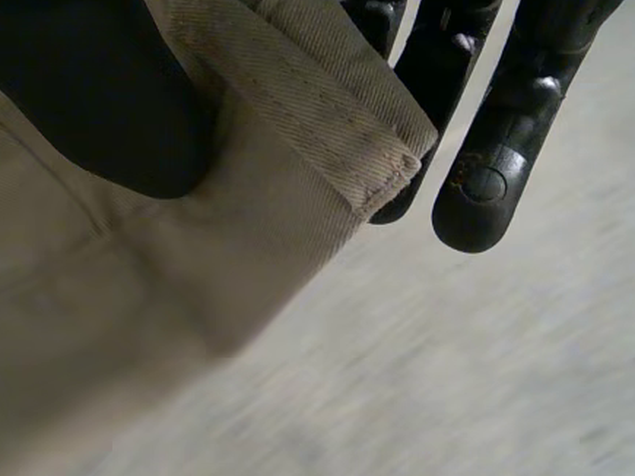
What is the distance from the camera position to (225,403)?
20.91 inches

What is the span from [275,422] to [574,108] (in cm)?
51.8

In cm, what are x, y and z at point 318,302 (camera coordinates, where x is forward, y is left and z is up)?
(58.3, -0.1, -6.5)

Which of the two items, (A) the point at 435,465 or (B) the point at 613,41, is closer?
(A) the point at 435,465

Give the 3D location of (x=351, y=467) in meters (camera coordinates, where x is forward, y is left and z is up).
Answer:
(0.538, -0.031, -0.215)

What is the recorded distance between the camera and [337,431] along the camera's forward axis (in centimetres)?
54.7

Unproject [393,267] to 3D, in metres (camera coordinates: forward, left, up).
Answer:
(0.612, -0.080, -0.032)

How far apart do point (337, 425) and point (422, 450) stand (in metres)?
0.087

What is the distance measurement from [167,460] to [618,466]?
0.448 meters

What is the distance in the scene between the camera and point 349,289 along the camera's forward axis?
0.594 meters

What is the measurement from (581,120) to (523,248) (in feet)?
0.636

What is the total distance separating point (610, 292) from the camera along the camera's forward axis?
650mm

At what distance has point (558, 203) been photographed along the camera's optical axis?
67.1 centimetres

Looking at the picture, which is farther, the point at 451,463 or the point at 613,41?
the point at 613,41

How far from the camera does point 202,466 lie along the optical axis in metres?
0.509

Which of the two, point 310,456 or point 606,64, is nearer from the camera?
point 310,456

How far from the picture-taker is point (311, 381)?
55.7cm

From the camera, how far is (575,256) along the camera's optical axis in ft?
2.149

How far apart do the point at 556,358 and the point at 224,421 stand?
352 mm

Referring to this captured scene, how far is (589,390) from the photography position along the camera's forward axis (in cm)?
61.1

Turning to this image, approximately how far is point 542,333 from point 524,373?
4.8 centimetres
